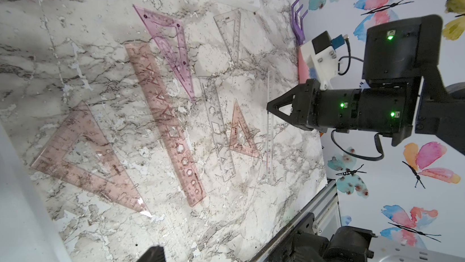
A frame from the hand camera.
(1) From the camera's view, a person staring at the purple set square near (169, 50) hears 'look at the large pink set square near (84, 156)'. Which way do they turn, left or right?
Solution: left
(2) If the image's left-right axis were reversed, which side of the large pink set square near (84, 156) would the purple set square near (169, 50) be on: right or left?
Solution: left
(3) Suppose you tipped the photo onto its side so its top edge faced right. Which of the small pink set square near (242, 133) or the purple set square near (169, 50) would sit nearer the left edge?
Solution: the small pink set square
